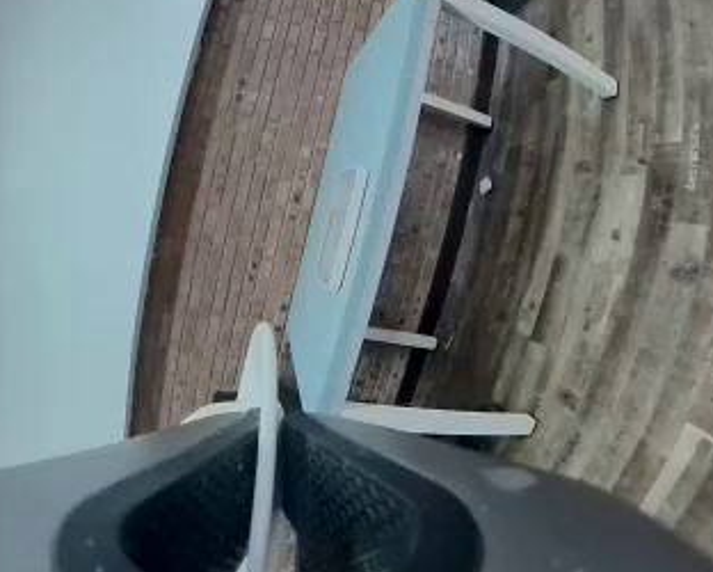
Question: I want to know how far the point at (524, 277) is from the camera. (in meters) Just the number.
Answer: 1.35

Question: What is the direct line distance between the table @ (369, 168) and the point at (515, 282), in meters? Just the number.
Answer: 0.86

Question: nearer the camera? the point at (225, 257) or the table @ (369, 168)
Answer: table @ (369, 168)

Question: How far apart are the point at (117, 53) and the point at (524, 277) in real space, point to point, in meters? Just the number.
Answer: 1.94

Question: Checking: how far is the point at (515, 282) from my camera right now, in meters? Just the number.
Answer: 1.40

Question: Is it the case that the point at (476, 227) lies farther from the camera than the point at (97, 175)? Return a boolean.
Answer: True

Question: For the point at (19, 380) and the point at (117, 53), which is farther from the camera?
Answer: point at (19, 380)

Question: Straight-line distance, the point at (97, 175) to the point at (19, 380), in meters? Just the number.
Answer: 1.18

